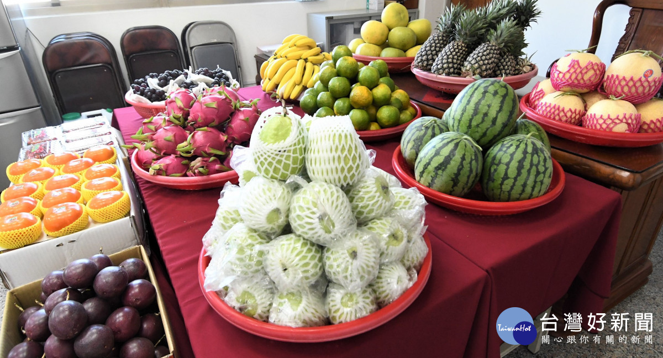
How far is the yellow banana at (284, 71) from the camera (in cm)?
176.2
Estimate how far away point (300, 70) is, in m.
1.712
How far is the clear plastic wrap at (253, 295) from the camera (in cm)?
57.1
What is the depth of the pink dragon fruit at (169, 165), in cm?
105.0
